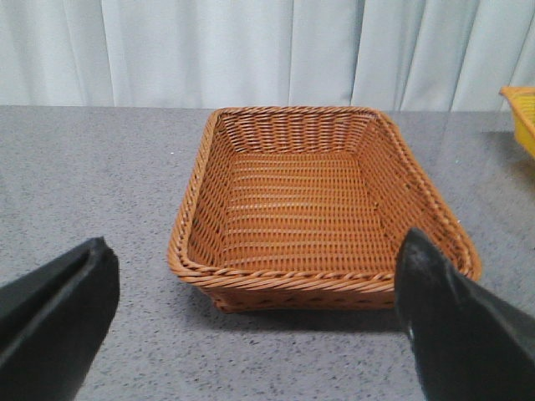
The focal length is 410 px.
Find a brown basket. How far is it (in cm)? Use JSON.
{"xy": [309, 201], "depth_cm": 47.9}
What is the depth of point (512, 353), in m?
0.066
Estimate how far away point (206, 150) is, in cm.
46.5
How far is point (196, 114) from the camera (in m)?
0.730
